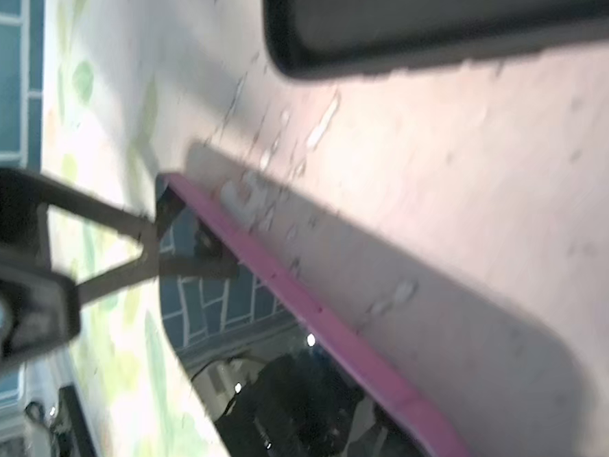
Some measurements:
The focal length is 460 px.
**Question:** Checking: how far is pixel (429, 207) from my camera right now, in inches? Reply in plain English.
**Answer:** The distance from the camera to pixel (429, 207) is 3.7 in.

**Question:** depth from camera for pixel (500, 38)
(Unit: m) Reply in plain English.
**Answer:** Pixel (500, 38) has a depth from the camera of 0.080 m.

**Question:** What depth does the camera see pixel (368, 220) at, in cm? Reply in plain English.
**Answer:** The depth of pixel (368, 220) is 10.8 cm.

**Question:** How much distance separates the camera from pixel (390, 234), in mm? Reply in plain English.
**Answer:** In camera coordinates, pixel (390, 234) has a depth of 104 mm.

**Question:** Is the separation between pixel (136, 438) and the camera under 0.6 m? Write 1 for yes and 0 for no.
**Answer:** 1

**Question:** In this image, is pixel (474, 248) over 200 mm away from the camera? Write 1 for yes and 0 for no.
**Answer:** 0

